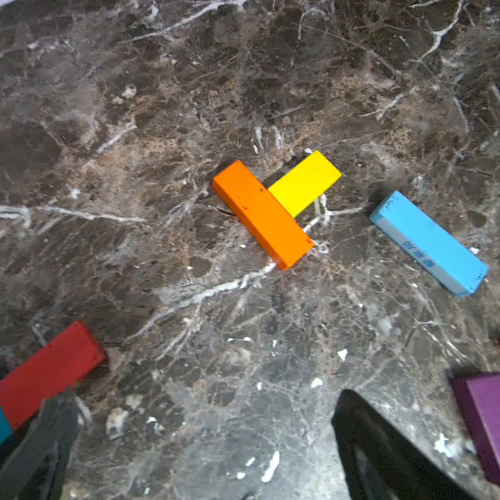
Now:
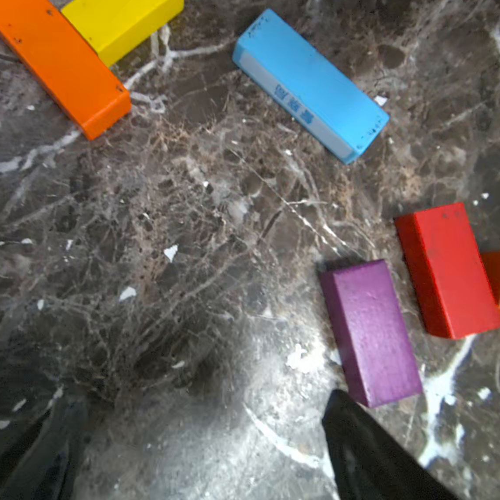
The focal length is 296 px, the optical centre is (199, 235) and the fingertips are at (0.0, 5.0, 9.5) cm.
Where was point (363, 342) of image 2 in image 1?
[496, 437]
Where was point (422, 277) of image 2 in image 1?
out of view
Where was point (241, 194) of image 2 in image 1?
[386, 314]
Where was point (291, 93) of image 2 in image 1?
[418, 247]
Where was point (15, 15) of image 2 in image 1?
[242, 191]
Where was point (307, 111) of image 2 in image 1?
[430, 260]
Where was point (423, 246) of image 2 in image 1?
out of view
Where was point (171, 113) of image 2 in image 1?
[333, 254]
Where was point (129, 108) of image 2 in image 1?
[307, 250]
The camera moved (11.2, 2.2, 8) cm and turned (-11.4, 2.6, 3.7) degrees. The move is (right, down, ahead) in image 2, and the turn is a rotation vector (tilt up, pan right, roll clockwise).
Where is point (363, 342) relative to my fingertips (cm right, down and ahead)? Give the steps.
Match in image 1: (496, 437)
Lens distortion: small
Without the rotation = (496, 437) rotated by (11.4, -2.6, -3.7) degrees = (453, 338)
Disparity in x = 453 − 363 = 90 px
Pixels from centre = 453 − 199 = 254 px
Depth = (focal length × move right − pixels from centre × move ahead) ÷ disparity = (296 × 11.2 − 254 × 8) ÷ 90 = (3315.2 − 2032) ÷ 90 = 1283.2 ÷ 90 = 14.3 cm
Right of the camera ≈ 8.0 cm
Down from the camera ≈ 4.8 cm
From the fingertips = (right, down, depth) − fingertips = (8.0, 4.8, 14.3) − (0.0, 5.0, 9.5) = (8.0, -0.2, 4.8) cm
Between the fingers? no
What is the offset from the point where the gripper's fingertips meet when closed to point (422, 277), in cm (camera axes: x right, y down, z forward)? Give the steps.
Match in image 1: out of view, so can't triangulate
Depth ≈ 15.2 cm
Right of the camera ≈ 11.5 cm
Down from the camera ≈ 2.0 cm
From the fingertips = (right, down, depth) − fingertips = (11.5, 2.0, 15.2) − (0.0, 5.0, 9.5) = (11.5, -3.0, 5.7) cm
Between the fingers? no
